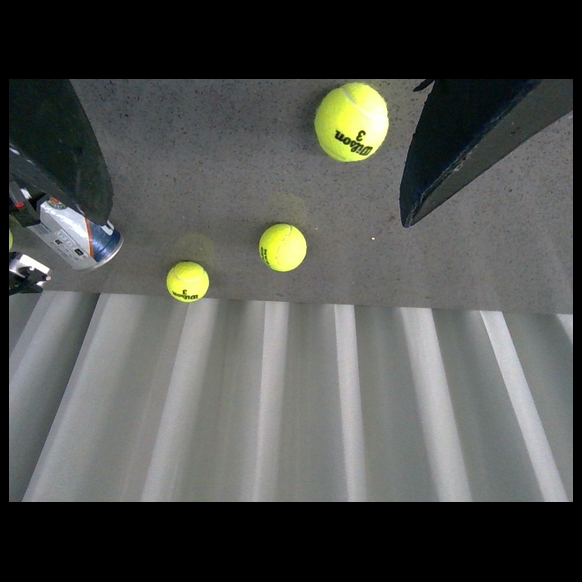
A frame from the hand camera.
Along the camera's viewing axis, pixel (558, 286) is 24 inches out.
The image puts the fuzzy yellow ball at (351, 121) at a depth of 12 inches.
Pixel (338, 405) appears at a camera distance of 23 inches.
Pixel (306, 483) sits 21 inches from the camera.
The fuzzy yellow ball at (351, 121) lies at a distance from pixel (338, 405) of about 17 inches.
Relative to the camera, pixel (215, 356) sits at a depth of 26 inches.
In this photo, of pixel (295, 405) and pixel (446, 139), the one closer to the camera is pixel (446, 139).
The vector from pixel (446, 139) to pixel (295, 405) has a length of 23 inches.
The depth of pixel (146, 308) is 28 inches.
